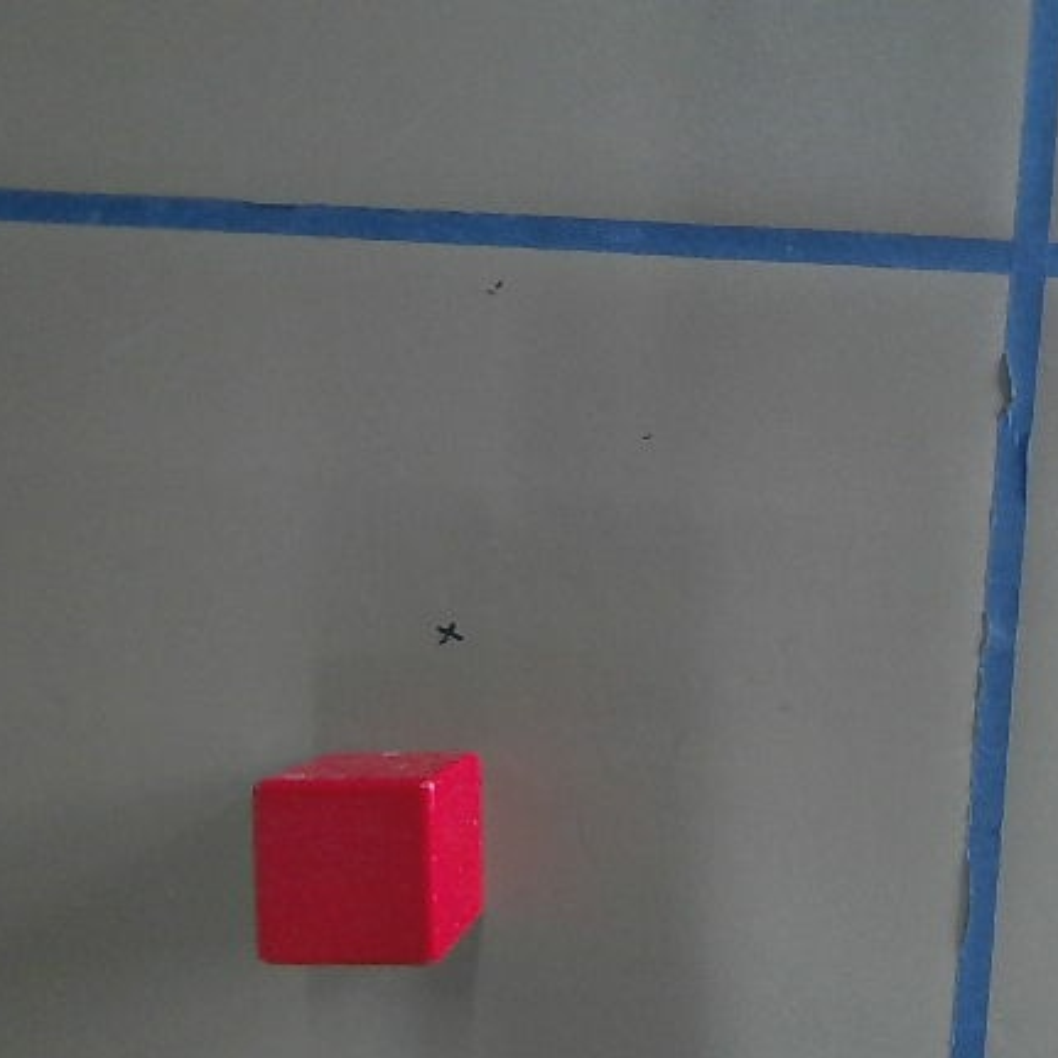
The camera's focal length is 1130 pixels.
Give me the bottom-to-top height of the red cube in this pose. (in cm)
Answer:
5.2
